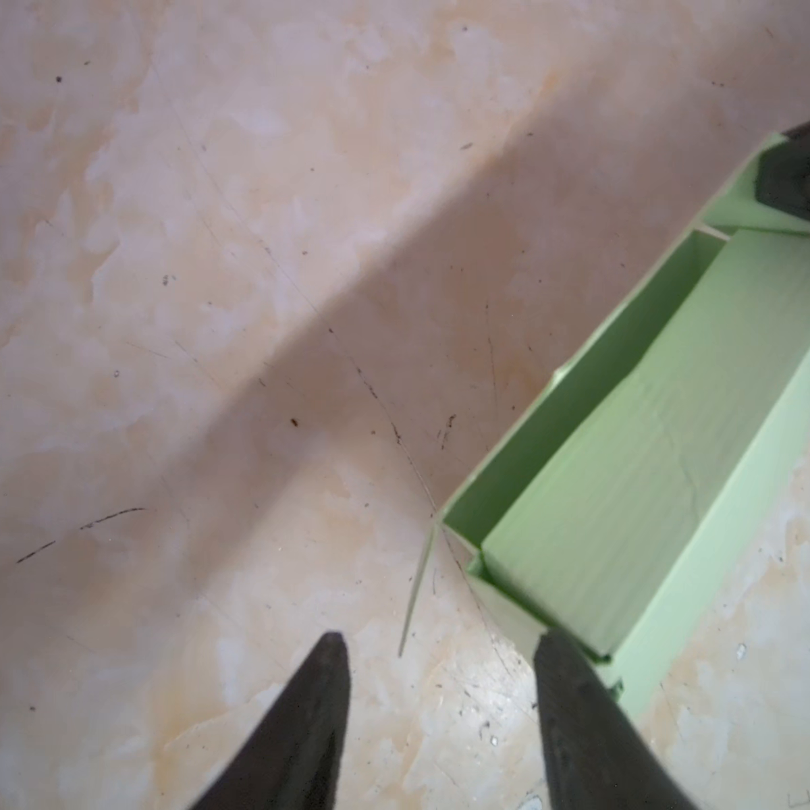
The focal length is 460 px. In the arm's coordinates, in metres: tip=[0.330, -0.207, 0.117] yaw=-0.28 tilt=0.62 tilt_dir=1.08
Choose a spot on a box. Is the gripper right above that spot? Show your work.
Box: at (662, 449)
Where the gripper would land: (401, 558)
Gap right in the image ≈ 0.063 m
Gap up in the image ≈ 0.041 m
Image right, in the arm's axes = (cos(yaw), sin(yaw)) = (cos(-0.28), sin(-0.28)) = (0.961, -0.276)
Image up, in the arm's axes = (-sin(yaw), cos(yaw)) = (0.276, 0.961)
Move = gap right × image right + gap up × image up = 0.063 × (0.961, -0.276) + 0.041 × (0.276, 0.961) = (0.072, 0.022) m
Goal = tip + move = (0.330, -0.207) + (0.072, 0.022) = (0.402, -0.185) m
Length of the move = √(0.072² + 0.022²) = 0.075 m
Lined up (within 0.02 m)? 0.075 ≥ 0.02, so no
